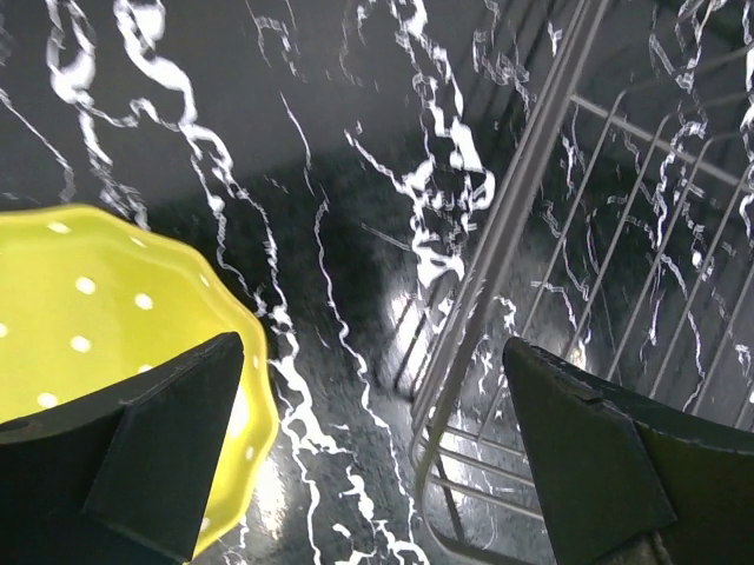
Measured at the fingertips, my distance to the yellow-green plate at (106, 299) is 15.9 centimetres.
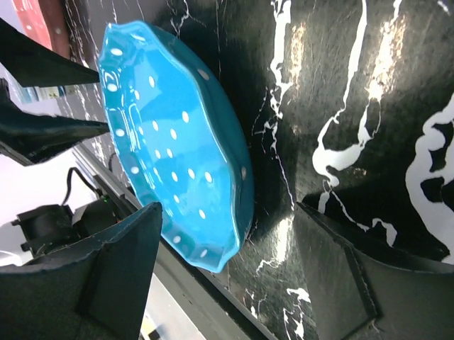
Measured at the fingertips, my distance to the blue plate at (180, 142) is 8.3 centimetres.
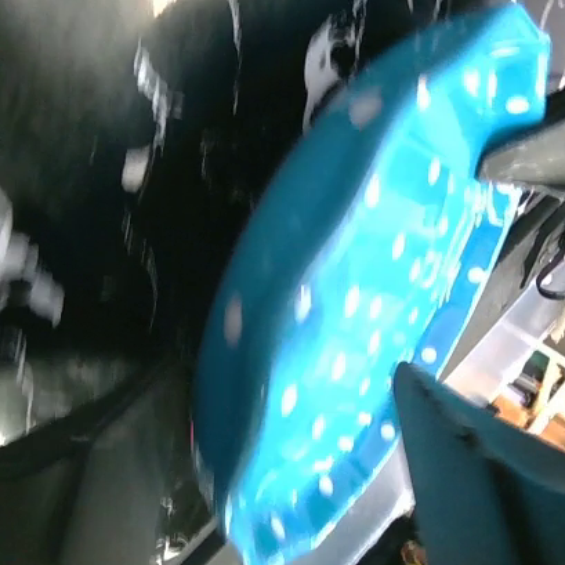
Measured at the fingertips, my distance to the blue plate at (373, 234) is 5.5 centimetres.
